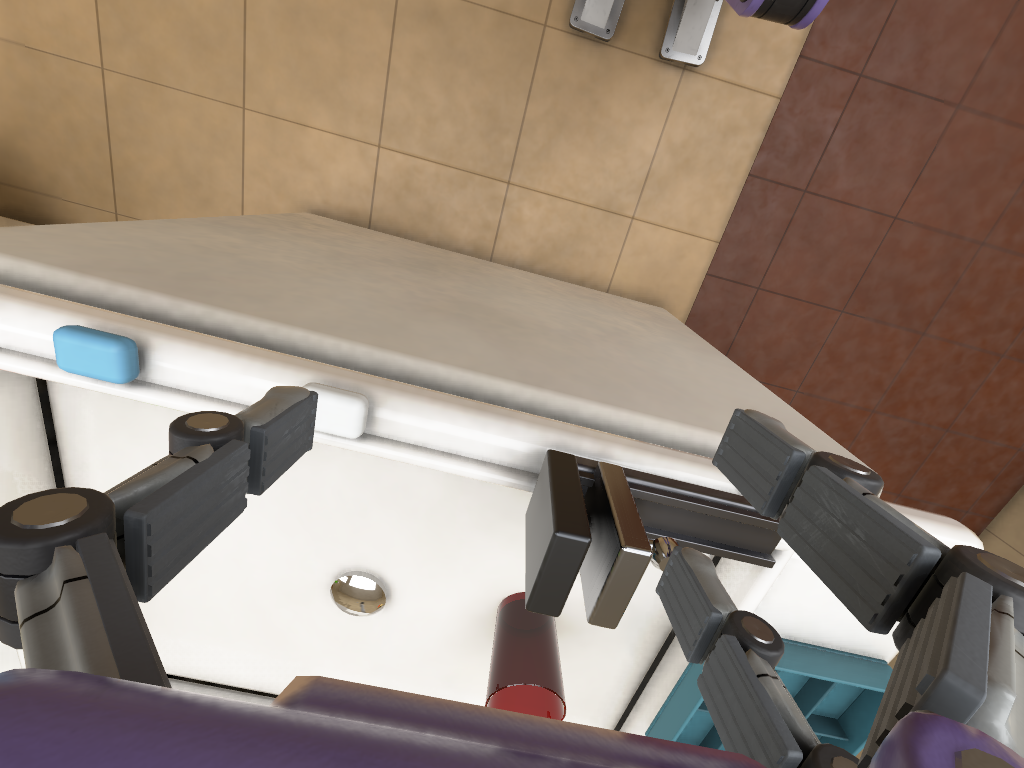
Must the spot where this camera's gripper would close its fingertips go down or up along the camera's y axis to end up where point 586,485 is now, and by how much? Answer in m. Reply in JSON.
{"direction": "down", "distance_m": 0.050}

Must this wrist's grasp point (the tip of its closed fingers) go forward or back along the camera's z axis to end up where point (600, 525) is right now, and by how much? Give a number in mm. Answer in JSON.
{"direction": "forward", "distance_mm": 144}

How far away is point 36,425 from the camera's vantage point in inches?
15.55

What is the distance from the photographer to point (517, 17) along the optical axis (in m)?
0.935

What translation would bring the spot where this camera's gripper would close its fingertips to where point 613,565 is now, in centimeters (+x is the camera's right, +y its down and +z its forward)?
(6.0, 7.9, 10.8)

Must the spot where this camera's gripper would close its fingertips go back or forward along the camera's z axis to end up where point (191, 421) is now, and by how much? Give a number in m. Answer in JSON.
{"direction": "back", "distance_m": 0.043}

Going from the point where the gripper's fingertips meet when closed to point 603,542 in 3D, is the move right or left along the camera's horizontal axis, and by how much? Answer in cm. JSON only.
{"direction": "right", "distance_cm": 5.9}

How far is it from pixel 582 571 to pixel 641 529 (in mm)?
64

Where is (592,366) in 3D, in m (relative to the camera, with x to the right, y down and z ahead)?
(0.099, -0.022, 0.534)

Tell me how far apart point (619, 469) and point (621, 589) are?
0.089m

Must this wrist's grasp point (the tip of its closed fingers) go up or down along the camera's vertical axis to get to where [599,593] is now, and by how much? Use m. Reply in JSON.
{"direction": "down", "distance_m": 0.100}

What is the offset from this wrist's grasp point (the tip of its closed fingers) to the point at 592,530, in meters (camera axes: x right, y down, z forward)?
(0.057, 0.076, 0.158)

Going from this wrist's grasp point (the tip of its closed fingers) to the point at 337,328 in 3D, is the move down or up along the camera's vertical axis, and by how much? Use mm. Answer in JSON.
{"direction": "up", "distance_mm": 82}

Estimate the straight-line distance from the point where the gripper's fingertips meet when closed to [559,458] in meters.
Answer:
0.177

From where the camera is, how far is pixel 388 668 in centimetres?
51.9

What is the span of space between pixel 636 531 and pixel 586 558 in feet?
0.182

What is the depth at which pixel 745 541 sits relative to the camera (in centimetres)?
35.3

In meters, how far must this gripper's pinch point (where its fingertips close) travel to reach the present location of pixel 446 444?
0.207

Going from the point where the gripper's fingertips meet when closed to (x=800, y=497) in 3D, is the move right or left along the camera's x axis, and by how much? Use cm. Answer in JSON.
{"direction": "right", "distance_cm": 6.9}

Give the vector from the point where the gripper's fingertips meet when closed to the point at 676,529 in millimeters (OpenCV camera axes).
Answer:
(134, 91, 206)
